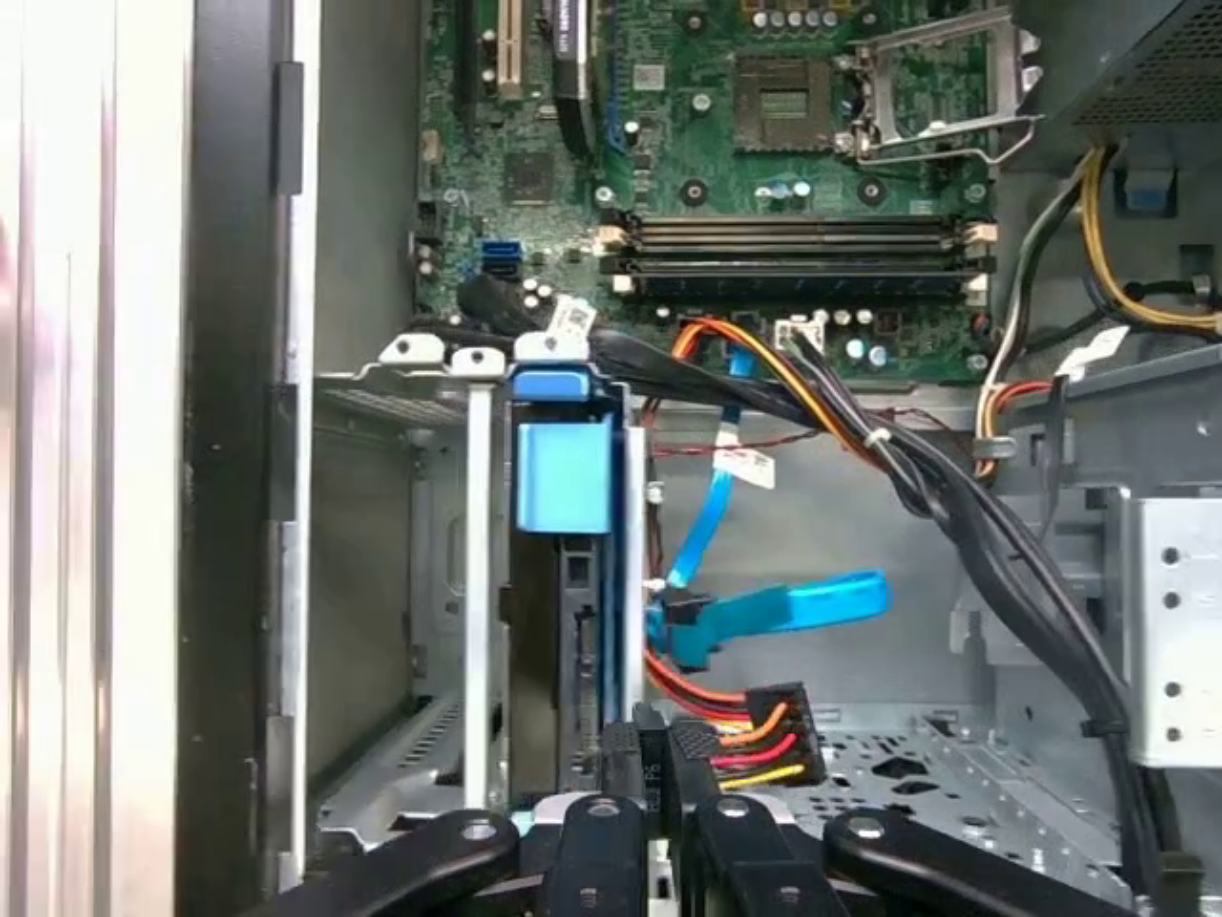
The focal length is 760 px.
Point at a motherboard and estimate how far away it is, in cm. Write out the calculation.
Position in the image: (634, 157)
Edge pixels: (421, 193), (990, 193)
Span in the image = 990 - 421 = 569 px
True span ~ 24.1 cm
Distance from the camera = focal length * true span / span in the image = 760 * 24.1 / 569 = 32.2 cm
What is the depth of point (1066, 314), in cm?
32.3
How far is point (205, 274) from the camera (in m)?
0.170
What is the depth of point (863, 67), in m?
0.318
